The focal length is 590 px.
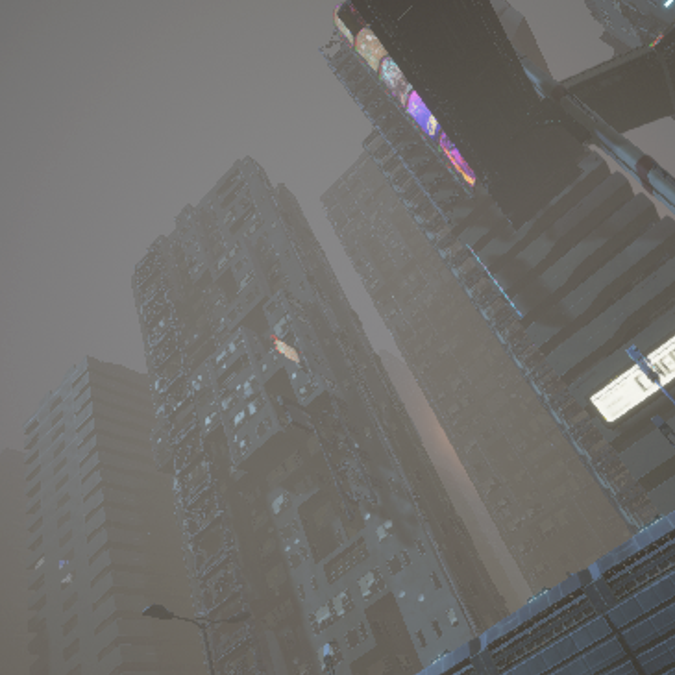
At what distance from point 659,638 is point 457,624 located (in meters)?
21.9

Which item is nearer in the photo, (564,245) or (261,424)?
(564,245)

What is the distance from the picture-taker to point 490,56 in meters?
37.2

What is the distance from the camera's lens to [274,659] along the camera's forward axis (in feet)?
151

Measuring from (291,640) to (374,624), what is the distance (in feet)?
27.1

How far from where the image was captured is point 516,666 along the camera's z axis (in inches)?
864

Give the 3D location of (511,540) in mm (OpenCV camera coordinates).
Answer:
(20031, 23504, 63554)

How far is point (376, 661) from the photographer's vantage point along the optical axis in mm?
42951

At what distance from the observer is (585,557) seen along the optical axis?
56069 mm

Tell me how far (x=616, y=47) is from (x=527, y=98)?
1066 inches

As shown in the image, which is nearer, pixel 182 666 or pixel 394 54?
pixel 394 54

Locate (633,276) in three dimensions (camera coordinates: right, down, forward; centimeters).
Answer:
(2059, -411, 4010)

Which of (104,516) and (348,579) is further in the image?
(104,516)

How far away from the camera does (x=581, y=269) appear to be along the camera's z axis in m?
42.6

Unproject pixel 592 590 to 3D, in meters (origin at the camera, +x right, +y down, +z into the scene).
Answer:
(10.39, 10.31, 21.75)

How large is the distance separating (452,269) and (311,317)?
1602 centimetres

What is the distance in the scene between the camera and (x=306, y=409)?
53539mm

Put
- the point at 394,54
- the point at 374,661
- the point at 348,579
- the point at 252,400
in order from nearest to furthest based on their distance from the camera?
the point at 394,54
the point at 374,661
the point at 348,579
the point at 252,400

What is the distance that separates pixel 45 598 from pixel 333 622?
47.7m

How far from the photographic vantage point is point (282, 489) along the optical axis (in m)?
55.7

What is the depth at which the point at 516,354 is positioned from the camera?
47009 millimetres

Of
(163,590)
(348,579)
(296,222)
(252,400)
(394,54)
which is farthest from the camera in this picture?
(296,222)

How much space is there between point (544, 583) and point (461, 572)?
18912 millimetres
